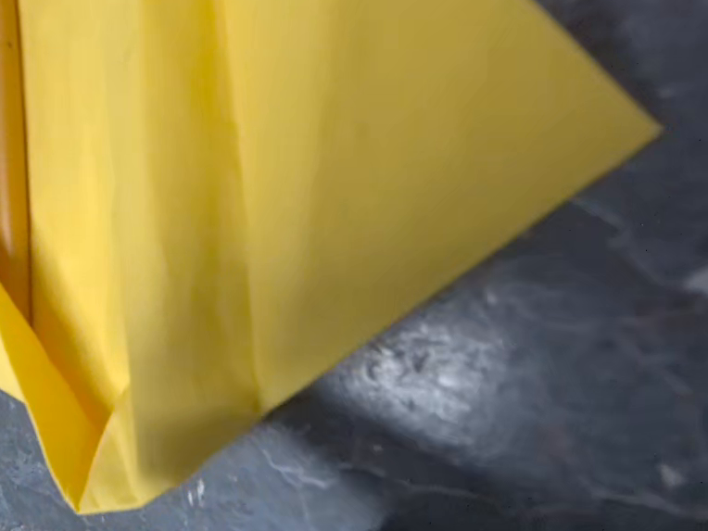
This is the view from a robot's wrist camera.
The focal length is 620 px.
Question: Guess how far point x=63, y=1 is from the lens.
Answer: Approx. 10.4 cm.

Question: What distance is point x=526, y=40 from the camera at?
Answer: Approx. 7.2 cm.

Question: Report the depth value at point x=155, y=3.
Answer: Approx. 8.2 cm.

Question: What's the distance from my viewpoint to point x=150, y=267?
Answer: Approx. 9.3 cm.

